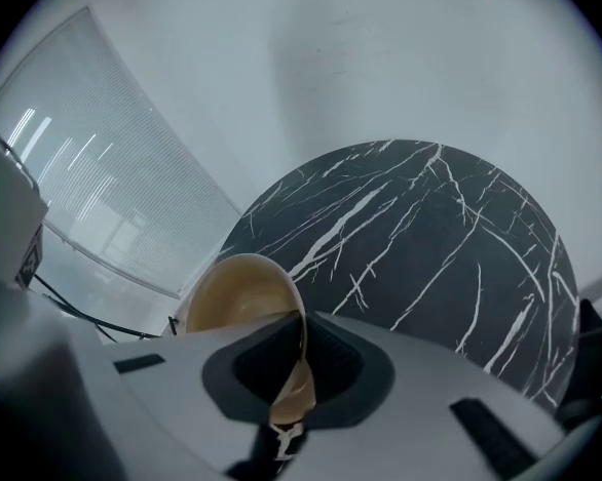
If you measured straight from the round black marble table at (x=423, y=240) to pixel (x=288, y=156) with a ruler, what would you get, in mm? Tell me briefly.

I get 802 mm.

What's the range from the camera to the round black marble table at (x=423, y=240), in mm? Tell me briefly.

The depth is 213 mm.

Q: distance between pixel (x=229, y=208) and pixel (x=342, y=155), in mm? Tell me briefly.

About 1262 mm, straight-line.

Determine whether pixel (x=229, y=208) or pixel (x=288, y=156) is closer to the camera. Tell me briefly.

Pixel (x=288, y=156), I think.

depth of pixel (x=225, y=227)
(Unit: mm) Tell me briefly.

Maybe 1426 mm.

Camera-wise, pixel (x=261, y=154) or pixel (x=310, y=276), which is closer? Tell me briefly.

The closer one is pixel (x=310, y=276).

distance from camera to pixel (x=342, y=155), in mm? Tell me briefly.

404 mm from the camera.

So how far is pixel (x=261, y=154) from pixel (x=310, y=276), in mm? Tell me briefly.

roughly 970 mm

